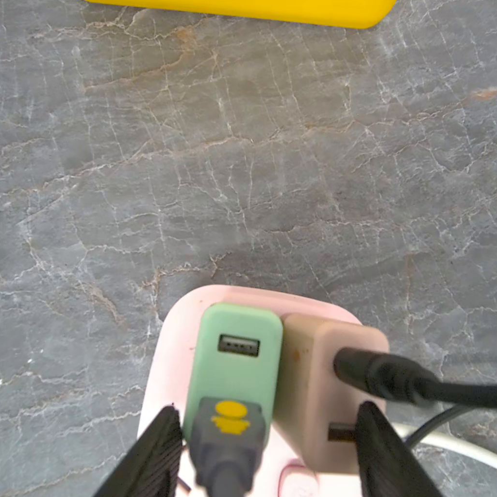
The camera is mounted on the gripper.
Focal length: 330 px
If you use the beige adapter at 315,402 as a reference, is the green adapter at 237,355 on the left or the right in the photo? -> Left
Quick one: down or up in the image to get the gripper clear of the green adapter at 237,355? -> Down
